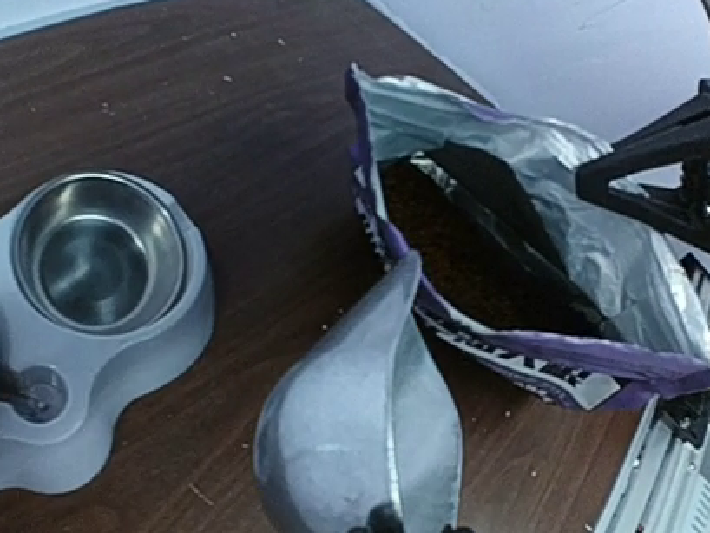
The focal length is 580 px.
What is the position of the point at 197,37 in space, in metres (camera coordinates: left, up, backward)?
(0.178, 0.250, -0.597)

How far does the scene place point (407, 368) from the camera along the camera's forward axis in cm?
11.5

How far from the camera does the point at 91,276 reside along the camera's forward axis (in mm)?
379

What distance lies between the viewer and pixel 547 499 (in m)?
0.425

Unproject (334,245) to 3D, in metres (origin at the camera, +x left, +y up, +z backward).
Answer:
(0.018, 0.018, -0.497)

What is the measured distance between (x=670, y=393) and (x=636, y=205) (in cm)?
9.3

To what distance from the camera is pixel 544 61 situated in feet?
2.442

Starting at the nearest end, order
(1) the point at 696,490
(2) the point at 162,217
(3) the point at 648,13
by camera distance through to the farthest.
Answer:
(2) the point at 162,217 < (1) the point at 696,490 < (3) the point at 648,13

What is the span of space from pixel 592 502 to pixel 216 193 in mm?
411

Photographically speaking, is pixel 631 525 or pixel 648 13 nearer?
pixel 631 525

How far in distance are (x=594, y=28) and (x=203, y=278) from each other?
606 millimetres

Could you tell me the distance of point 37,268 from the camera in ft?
1.140

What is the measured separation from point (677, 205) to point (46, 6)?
0.614m

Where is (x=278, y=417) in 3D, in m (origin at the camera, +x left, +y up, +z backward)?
(0.015, -0.030, -0.113)

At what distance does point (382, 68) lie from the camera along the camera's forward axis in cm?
70.3

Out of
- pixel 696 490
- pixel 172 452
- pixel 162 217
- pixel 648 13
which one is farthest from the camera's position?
pixel 648 13

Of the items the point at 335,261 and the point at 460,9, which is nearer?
the point at 335,261

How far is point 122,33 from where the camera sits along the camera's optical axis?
0.555m

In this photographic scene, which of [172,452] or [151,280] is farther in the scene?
[151,280]

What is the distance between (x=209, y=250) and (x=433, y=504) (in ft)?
1.214

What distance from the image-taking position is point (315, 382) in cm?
11.3

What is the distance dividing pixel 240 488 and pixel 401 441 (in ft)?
0.913

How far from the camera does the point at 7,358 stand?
0.931 feet
